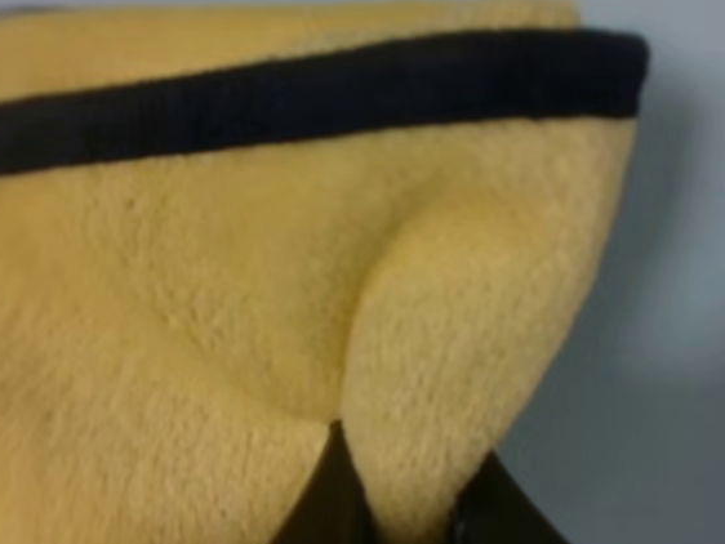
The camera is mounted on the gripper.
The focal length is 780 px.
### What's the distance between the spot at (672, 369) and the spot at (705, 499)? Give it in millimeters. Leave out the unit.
34

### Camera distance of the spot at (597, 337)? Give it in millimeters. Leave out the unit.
173

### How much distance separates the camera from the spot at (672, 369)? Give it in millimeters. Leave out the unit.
177

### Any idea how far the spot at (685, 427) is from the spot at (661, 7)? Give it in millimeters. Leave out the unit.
93

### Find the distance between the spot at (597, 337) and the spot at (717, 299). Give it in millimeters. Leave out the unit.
28

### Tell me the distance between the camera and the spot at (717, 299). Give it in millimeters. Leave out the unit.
174

